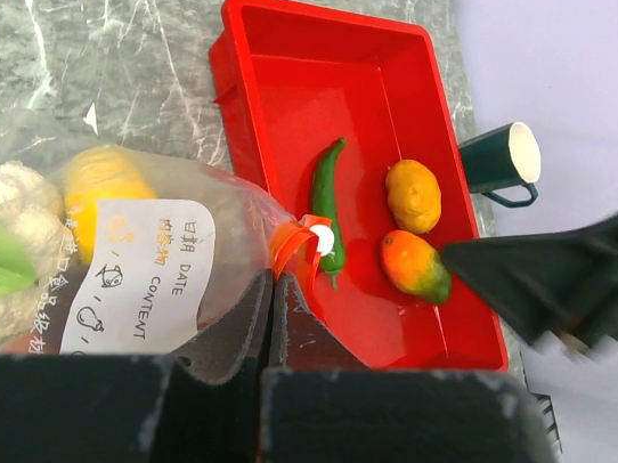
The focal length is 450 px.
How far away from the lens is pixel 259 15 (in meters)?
0.40

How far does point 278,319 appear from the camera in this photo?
0.10m

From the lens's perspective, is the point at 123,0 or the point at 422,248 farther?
the point at 422,248

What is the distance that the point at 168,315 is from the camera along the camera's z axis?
7.88 inches

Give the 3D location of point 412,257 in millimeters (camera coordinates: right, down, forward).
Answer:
(115, 29, 503)

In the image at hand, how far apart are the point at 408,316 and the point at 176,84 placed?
37.7cm

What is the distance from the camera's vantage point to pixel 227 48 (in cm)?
40.3

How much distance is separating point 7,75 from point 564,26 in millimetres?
725

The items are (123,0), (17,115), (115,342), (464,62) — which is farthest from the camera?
(464,62)

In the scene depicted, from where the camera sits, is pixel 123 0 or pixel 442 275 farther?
pixel 442 275

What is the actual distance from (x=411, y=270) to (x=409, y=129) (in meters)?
0.19

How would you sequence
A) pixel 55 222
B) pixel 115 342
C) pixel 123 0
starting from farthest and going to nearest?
1. pixel 123 0
2. pixel 55 222
3. pixel 115 342

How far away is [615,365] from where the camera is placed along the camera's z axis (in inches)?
26.35

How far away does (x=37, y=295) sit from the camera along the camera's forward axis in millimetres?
250

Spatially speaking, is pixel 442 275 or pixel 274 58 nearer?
pixel 274 58

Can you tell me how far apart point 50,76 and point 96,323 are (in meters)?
0.24

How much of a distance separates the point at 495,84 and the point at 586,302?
0.62 meters

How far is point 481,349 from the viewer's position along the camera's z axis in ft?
1.82

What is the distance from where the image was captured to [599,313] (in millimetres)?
236

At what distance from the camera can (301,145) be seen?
0.49m

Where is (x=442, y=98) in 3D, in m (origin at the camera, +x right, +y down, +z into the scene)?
(0.163, -0.162, 0.547)

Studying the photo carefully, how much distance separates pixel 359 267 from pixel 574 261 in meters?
0.29

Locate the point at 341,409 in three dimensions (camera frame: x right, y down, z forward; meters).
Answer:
(0.002, 0.013, 0.032)
